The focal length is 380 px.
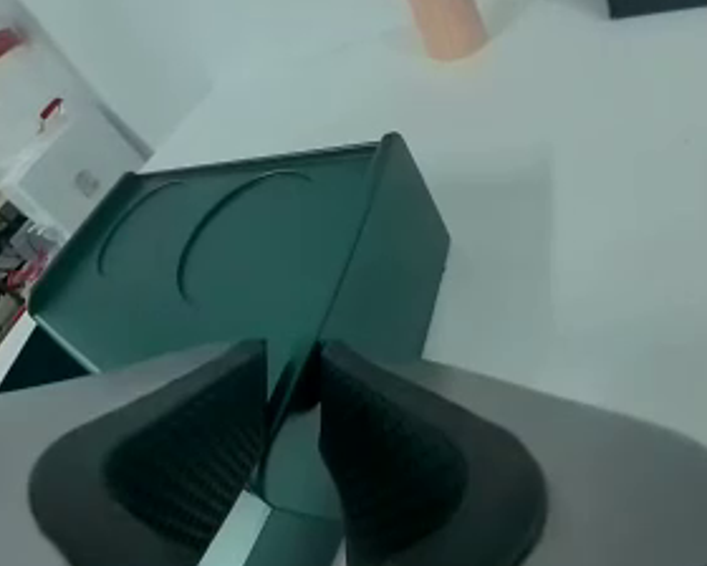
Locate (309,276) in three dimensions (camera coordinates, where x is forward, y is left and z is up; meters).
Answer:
(0.149, 0.017, 0.002)

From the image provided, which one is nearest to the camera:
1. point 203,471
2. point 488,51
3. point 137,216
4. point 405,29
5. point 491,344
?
point 203,471

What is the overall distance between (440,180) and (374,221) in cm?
12.4

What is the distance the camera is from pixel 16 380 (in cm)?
22.2

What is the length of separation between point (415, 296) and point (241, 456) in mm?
97

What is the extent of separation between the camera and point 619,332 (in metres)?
0.156

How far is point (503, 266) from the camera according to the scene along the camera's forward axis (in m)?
0.197

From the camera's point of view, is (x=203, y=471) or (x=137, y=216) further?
(x=137, y=216)

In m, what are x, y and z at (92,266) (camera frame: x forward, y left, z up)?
(0.227, 0.174, 0.001)

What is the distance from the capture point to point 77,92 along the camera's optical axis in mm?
707

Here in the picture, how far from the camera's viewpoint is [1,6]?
1.580 feet

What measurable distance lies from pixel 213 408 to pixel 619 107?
0.266 m

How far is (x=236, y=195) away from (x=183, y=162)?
11.77 inches

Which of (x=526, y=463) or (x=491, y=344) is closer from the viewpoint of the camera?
(x=526, y=463)

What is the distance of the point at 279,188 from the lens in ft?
0.603

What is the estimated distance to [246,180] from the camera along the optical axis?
7.89 inches

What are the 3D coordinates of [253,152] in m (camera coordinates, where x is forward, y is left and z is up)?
(0.373, 0.104, 0.133)

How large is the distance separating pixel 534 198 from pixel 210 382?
19.1 centimetres

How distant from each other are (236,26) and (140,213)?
36.8 cm

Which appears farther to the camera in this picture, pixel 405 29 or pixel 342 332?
pixel 405 29

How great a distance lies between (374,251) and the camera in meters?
0.138

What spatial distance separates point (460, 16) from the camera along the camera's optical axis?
0.875 feet

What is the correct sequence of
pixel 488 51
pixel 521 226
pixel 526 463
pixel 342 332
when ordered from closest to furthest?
pixel 526 463, pixel 342 332, pixel 521 226, pixel 488 51
